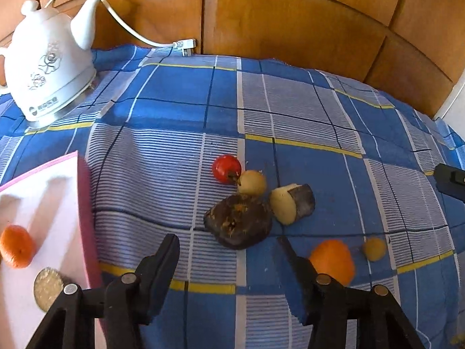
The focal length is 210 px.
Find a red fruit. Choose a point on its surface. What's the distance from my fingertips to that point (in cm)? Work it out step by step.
Where the fingertips would meet: pixel (224, 237), depth ≈ 13.1 cm
Red fruit: pixel (225, 168), depth ≈ 17.7 cm
Forward = object depth - fingertip depth = 17.7 - 13.1 = 4.6 cm
Right of the fingertips ≈ 0.1 cm
Down from the fingertips ≈ -4.8 cm
Total distance = √(forward² + right² + down²) = √(4.6² + 0.1² + (-4.8)²) = 6.6 cm
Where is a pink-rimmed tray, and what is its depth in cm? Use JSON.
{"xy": [47, 200], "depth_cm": 15.3}
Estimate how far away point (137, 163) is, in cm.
18.5
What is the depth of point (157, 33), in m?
0.304
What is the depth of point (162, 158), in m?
0.195
